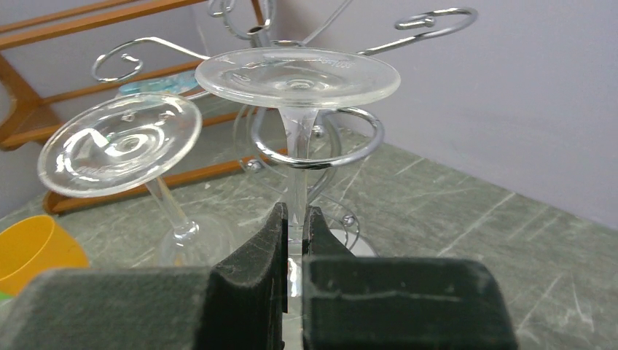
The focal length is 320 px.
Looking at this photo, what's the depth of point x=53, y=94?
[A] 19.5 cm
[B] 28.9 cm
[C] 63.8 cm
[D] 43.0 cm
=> C
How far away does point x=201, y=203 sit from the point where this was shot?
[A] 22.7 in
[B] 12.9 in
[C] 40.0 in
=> A
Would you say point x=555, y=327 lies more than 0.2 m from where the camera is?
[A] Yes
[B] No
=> A
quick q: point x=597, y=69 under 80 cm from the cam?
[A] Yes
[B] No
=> A
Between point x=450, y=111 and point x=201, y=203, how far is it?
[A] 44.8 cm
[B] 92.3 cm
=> A
